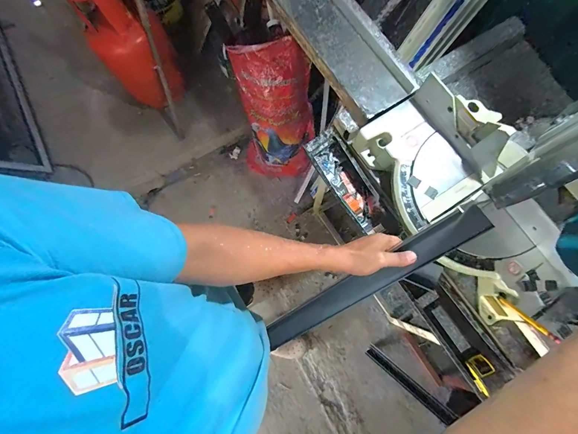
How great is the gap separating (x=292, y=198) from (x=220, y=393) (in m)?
1.20

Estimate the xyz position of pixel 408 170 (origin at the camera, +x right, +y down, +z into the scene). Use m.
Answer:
(0.235, -0.091, 0.573)

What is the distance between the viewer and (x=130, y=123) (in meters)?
1.44

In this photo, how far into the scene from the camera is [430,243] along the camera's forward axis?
46.0 centimetres

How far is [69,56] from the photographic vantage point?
51.40 inches

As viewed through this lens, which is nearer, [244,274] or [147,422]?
[147,422]

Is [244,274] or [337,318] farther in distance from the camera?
[337,318]

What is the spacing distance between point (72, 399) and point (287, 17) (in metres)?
0.75

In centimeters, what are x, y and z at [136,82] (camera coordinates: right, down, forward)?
(-69.7, -61.7, 133.3)

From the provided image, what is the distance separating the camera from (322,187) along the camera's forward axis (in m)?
1.40

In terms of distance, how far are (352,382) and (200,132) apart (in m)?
1.42

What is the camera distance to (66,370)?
0.558ft

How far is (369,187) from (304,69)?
1.803 ft

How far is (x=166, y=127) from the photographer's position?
149.2 centimetres

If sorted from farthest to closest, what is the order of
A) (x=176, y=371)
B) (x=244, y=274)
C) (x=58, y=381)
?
(x=244, y=274), (x=176, y=371), (x=58, y=381)

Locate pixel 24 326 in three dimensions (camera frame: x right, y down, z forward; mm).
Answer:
(-144, 60, 158)

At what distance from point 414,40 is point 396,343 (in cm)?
117.9

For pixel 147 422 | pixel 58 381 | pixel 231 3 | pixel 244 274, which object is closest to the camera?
pixel 58 381

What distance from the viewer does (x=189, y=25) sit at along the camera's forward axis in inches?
56.07

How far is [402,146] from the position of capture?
1.925 ft

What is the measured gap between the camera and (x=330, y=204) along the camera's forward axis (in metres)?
1.29

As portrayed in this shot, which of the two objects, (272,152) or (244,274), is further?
(272,152)

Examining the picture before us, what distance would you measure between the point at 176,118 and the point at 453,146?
1.33 m
